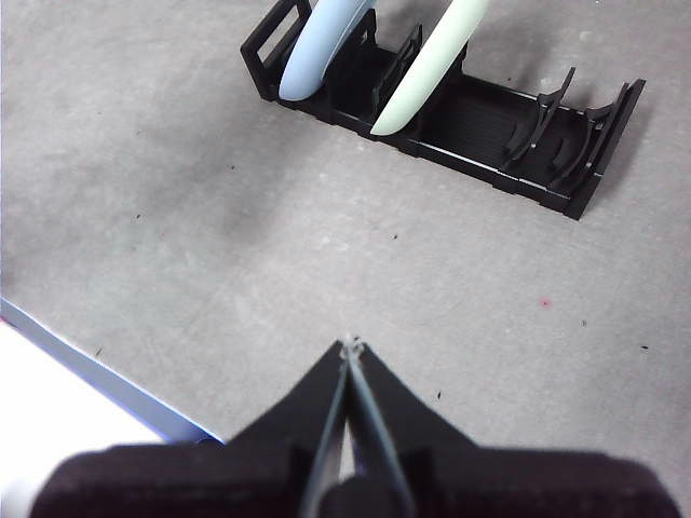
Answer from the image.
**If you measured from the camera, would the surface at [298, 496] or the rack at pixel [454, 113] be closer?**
the surface at [298, 496]

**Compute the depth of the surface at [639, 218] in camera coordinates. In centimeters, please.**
about 48.0 cm

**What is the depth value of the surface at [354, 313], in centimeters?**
about 48.4 cm

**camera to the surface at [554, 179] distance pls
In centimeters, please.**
about 48.3 cm

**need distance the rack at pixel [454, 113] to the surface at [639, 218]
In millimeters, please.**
about 220 mm

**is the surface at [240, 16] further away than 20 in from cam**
yep

